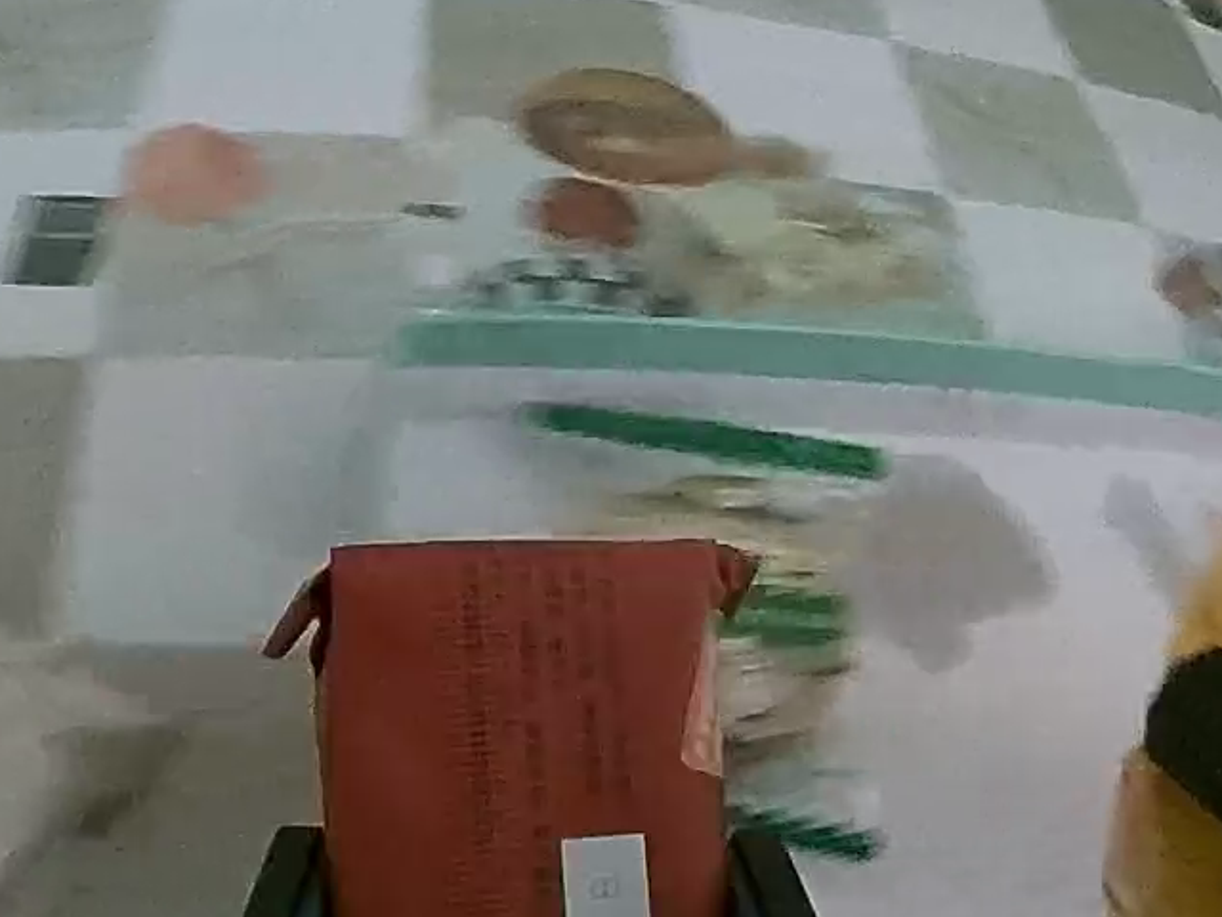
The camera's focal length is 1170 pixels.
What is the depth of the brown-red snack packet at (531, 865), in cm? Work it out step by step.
Physical size ≈ 3.8 cm
Edge pixels: (328, 868), (729, 863)
Size in the image = sqrt((729 - 328)^2 + (868 - 863)^2) = 401 px
Depth = focal length * physical size / size in the image = 1170 * 3.8 / 401 = 11.1 cm
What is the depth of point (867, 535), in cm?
22.8
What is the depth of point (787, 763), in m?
0.194
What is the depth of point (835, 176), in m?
0.272
